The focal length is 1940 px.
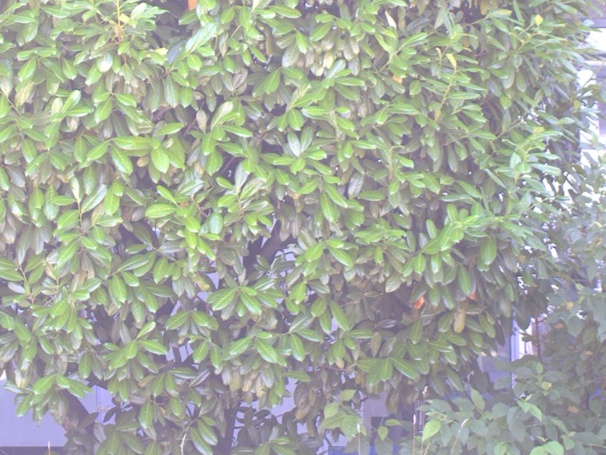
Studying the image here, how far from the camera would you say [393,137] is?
675 centimetres

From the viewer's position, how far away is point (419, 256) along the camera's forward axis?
698 centimetres

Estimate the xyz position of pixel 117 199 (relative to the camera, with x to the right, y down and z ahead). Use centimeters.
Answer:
(-63, -9, 657)

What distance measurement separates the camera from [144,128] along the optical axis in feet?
21.1

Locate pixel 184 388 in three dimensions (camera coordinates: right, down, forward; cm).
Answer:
(-43, 57, 699)

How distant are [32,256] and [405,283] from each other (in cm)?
134

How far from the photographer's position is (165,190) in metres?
6.88

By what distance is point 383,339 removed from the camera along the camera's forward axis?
7439mm

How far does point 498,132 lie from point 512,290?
57 centimetres

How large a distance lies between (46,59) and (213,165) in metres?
0.68

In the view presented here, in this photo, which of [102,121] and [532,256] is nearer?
[102,121]

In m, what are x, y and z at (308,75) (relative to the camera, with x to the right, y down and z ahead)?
(0.02, -0.52, 6.76)

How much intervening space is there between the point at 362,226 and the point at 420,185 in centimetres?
26

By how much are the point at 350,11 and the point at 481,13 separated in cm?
59

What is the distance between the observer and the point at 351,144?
6737 millimetres

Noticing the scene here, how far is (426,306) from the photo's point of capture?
24.8ft

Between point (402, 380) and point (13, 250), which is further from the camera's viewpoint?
point (402, 380)

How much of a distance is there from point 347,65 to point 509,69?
763mm

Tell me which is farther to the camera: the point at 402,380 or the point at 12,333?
the point at 402,380

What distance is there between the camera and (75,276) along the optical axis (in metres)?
6.53

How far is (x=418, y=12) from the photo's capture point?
6.84 metres
